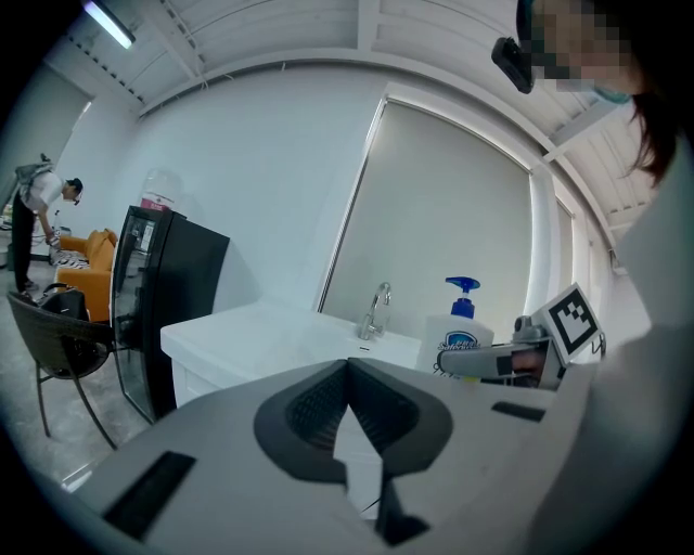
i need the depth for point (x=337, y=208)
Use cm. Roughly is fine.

approx. 75 centimeters

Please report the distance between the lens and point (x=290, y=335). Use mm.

approx. 512 millimeters

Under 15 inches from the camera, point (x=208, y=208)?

nope

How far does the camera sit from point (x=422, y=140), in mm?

approx. 957 millimeters

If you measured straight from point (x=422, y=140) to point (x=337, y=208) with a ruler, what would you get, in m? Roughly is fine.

approx. 0.96 meters

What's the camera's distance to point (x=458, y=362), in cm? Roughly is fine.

approx. 14 centimeters

